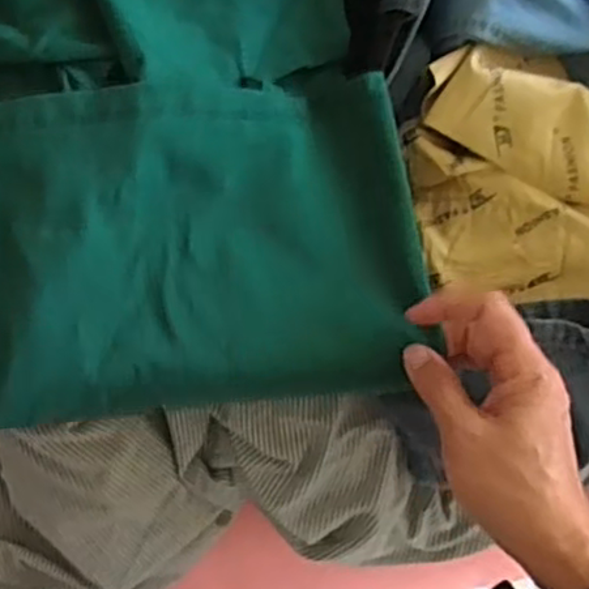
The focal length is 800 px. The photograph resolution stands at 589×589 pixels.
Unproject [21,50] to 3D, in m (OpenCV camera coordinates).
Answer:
(-0.152, -0.136, 0.424)

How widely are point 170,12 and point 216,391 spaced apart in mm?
215

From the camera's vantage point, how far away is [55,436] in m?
0.48

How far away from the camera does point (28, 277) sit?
40.4cm

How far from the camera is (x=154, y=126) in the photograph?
1.389 ft

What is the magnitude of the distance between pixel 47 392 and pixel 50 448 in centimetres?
9.2

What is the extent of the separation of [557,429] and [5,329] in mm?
269

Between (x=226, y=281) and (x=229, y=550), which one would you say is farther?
(x=229, y=550)

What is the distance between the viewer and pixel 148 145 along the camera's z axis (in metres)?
0.42

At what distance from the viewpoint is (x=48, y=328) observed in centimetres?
40.3

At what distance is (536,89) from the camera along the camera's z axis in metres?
0.48

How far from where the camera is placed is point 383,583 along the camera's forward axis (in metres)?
0.65

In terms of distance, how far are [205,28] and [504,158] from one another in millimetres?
188

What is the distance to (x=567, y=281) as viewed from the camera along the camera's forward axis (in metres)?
0.49

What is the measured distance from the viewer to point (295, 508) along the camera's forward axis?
506mm

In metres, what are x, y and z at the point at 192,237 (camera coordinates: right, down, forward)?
(-0.056, -0.031, 0.431)

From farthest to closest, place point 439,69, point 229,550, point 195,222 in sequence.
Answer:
point 229,550
point 439,69
point 195,222

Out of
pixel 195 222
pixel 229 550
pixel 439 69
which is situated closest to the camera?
pixel 195 222

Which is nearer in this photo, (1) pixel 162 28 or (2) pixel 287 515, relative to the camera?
(1) pixel 162 28

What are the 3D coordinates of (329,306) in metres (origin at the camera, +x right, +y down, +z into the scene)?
(0.017, 0.006, 0.441)

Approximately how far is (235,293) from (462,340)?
0.392ft

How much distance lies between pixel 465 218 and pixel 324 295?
0.11 m
